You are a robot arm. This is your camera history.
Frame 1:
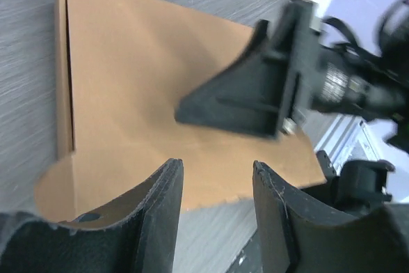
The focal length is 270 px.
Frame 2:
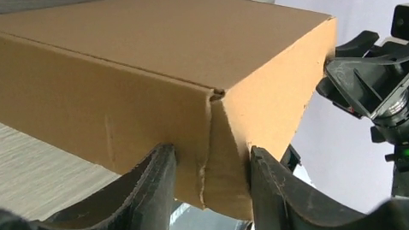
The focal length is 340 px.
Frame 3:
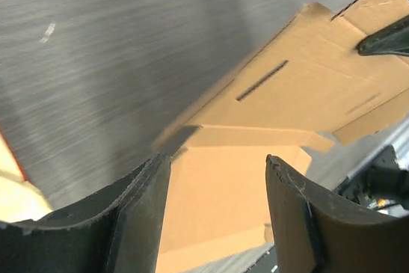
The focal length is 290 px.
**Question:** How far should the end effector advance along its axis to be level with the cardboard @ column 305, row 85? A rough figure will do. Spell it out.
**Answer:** nine centimetres

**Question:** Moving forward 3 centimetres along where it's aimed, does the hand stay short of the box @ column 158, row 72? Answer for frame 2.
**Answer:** no

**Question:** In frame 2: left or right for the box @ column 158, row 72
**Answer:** left

